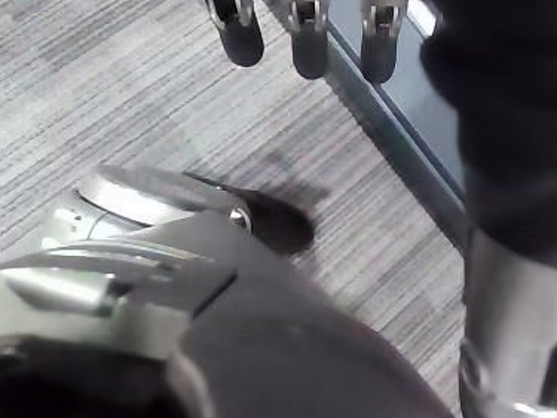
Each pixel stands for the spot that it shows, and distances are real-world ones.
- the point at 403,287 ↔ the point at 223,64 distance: 37.0 cm
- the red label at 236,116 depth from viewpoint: red label not found
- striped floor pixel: 6,2
